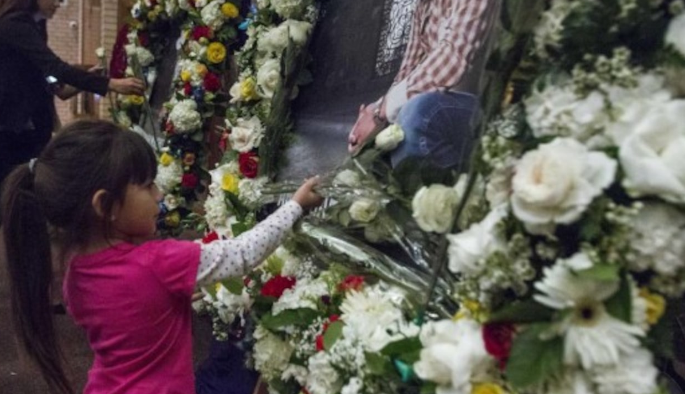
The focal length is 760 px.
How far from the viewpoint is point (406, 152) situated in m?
1.52

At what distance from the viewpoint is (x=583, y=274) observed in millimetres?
925

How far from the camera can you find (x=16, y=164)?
3.75 m

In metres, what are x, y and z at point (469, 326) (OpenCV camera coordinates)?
(0.18, 0.18, 1.07)

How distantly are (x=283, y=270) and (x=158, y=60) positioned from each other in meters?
2.72

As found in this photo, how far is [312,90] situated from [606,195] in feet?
4.26

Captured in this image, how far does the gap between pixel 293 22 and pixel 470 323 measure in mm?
1328

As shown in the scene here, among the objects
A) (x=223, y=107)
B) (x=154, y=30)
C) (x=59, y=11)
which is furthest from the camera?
(x=59, y=11)

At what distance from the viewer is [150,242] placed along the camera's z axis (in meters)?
1.69

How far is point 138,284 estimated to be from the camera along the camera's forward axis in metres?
1.63

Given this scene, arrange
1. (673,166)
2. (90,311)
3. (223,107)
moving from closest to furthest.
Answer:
(673,166), (90,311), (223,107)

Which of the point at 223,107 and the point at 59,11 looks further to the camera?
the point at 59,11

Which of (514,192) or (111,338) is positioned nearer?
(514,192)

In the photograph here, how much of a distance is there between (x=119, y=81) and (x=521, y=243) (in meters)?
3.08

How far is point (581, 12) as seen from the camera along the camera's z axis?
3.22 ft

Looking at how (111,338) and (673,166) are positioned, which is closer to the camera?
(673,166)

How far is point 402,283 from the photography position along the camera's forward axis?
56.2 inches

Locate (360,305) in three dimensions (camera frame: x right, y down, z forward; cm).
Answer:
(3, 20, 141)

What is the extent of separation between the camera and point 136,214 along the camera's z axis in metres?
1.67

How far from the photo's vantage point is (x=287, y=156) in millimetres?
2144

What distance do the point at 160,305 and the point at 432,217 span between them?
71 centimetres

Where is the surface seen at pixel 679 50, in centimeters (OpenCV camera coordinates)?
(42, -18, 94)

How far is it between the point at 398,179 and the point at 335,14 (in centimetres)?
78
